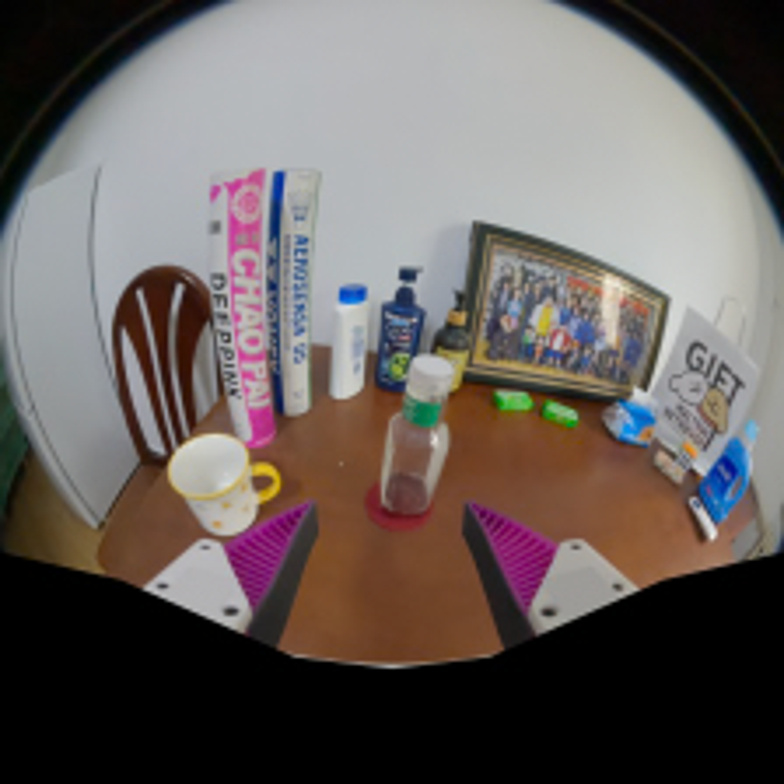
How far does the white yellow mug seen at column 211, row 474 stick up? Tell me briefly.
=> It stands 9.0 centimeters high.
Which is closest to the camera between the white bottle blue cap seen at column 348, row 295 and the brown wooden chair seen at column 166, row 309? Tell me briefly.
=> The white bottle blue cap.
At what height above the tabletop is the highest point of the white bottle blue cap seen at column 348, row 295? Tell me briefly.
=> It reaches 20.0 centimeters.
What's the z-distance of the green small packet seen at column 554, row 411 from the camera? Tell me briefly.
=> About 57.5 centimeters from the camera.
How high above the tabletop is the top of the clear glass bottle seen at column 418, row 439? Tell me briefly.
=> Its top is 20.6 centimeters up.
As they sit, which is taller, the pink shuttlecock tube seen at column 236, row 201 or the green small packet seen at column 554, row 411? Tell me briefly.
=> The pink shuttlecock tube is taller.
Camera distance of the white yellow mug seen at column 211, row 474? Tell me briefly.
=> It's about 31.3 centimeters away.
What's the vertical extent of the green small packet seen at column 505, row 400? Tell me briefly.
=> Its top is 2.4 centimeters up.
